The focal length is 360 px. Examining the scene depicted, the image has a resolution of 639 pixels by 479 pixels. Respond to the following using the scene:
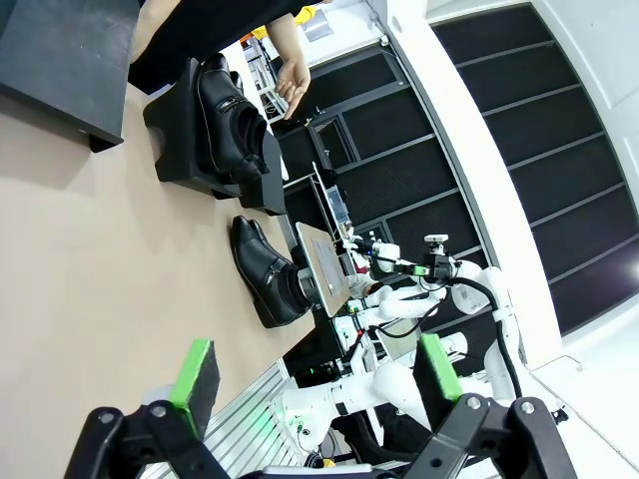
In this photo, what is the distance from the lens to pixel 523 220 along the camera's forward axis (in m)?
4.128

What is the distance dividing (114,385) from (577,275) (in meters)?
5.152

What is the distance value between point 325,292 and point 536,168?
12.169 ft

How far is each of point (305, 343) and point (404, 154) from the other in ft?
11.653

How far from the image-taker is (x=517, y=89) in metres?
4.246

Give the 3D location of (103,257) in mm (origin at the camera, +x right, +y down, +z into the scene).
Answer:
(-263, 16, 388)

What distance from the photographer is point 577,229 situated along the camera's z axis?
3968 millimetres

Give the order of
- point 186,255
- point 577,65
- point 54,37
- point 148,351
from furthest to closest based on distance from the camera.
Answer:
point 577,65 → point 186,255 → point 148,351 → point 54,37

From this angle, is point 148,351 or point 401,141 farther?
point 401,141

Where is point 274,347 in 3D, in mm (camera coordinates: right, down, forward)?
(-103, 237, 810)

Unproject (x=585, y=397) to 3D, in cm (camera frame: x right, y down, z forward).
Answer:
(294.3, 168.5, 296.2)

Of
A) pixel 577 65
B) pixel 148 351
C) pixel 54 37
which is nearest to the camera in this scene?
pixel 54 37

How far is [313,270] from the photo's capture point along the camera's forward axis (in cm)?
206.5

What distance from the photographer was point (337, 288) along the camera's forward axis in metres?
2.631

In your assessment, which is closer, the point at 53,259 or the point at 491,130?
the point at 53,259

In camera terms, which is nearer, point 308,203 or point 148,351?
point 148,351

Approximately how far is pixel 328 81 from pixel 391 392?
5.221 m

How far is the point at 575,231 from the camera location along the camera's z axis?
3.977 meters

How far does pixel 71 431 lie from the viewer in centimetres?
24.5

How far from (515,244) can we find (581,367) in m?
1.813

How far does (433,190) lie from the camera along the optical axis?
4.805 m

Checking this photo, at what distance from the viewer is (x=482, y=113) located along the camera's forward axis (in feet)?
14.257

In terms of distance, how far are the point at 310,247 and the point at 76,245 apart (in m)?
1.884
